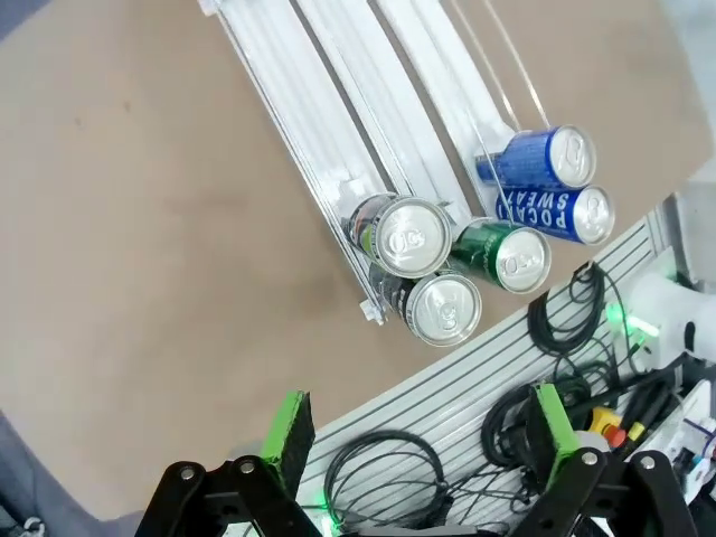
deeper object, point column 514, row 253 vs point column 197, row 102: point column 197, row 102
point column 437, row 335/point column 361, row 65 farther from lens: point column 361, row 65
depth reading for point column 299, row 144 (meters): 0.371
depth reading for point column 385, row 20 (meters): 0.362
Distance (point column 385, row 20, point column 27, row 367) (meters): 0.561
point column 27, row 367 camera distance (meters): 0.360
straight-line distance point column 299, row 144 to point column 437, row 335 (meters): 0.219
